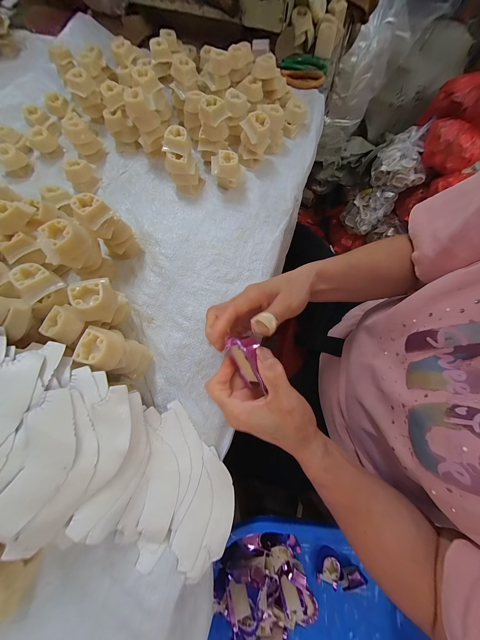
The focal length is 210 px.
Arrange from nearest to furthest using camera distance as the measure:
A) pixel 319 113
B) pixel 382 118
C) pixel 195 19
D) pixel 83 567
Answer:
1. pixel 83 567
2. pixel 319 113
3. pixel 195 19
4. pixel 382 118

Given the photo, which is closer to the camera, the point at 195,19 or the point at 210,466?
the point at 210,466

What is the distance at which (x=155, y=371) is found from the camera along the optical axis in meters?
0.264

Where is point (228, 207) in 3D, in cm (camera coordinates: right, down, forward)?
(-1.8, -18.7, 34.7)

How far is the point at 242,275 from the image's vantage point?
0.309 meters

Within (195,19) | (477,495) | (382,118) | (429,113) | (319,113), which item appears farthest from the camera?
(382,118)

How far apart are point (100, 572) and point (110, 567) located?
1.0 centimetres

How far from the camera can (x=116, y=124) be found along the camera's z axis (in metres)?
0.356

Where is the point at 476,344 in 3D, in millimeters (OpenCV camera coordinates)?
(195, 21, 172)

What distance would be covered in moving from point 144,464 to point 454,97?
1.444 meters

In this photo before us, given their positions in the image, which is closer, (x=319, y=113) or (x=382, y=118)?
(x=319, y=113)

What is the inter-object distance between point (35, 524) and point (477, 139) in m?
1.476

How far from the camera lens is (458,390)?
6.98 inches

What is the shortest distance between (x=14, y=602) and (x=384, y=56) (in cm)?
155.7

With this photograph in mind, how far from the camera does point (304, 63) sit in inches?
18.69

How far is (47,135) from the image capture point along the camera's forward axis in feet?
1.176

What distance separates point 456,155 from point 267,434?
1.227 meters

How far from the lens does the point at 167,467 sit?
8.67 inches

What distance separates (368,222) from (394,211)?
0.448ft

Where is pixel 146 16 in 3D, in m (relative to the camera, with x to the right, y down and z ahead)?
(-0.220, -0.713, 0.491)

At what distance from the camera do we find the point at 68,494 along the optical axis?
17.5 centimetres

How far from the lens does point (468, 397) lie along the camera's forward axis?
0.169m

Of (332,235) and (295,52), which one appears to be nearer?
(295,52)
